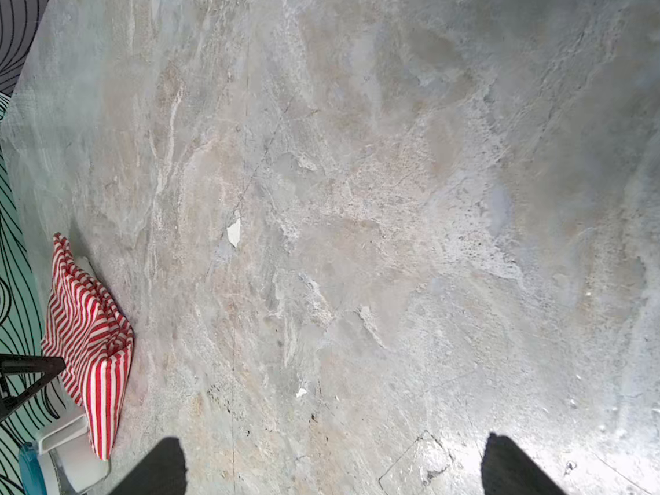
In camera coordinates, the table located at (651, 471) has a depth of 6in.
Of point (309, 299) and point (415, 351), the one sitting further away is point (309, 299).
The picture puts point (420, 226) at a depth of 7in.
